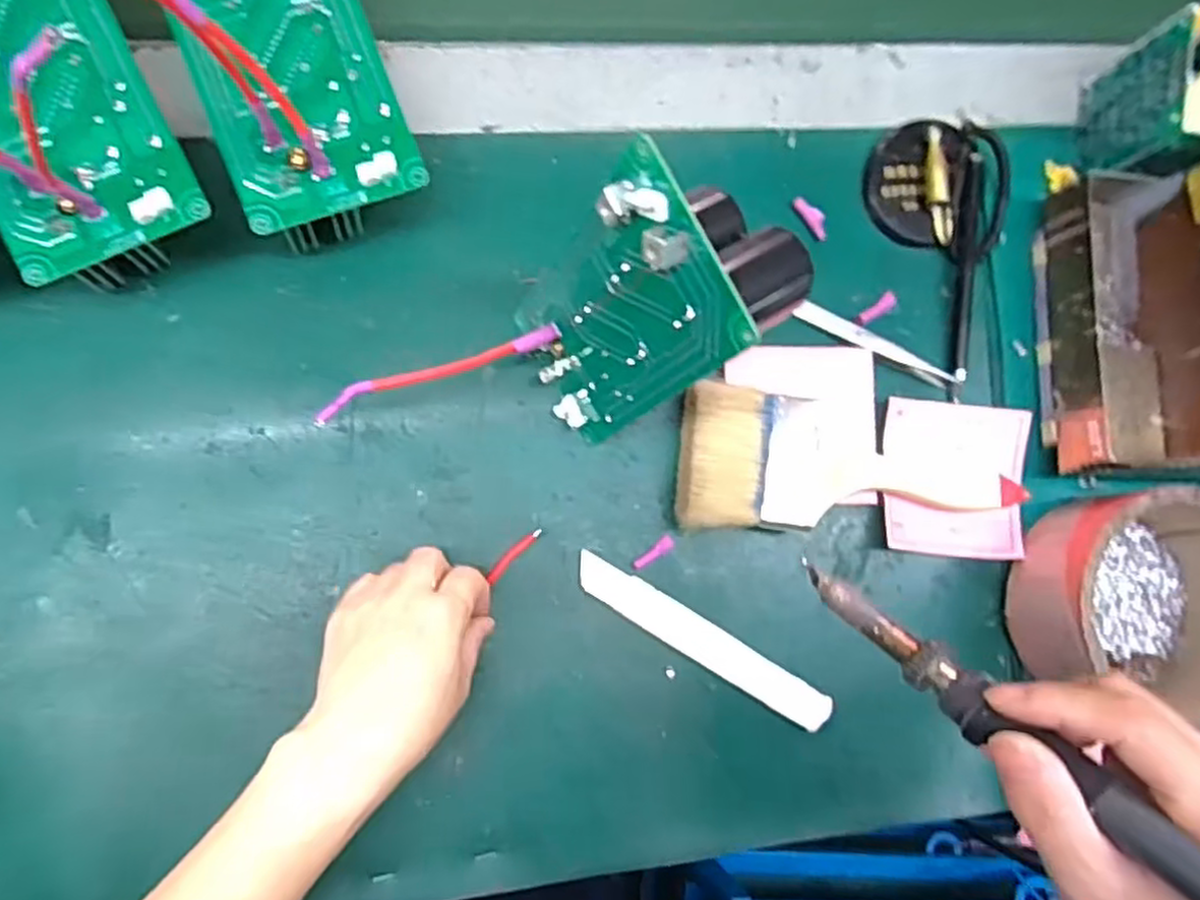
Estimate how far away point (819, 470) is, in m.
0.387
